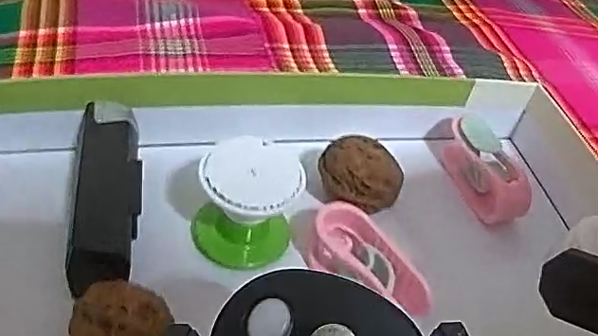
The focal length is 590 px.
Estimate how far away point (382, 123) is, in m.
0.25
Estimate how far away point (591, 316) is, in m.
0.13
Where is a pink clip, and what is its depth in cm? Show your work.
Location: (348, 245)
Opposite edges: (313, 227), (424, 280)
Size in the image = √((424 − 313)² + (280 − 227)²) = 123 px
True size ≈ 4.0 cm
Distance from the camera = focal length × true size ÷ size in the image = 590 × 4.0 ÷ 123 = 19.2 cm
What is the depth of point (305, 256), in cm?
20.4
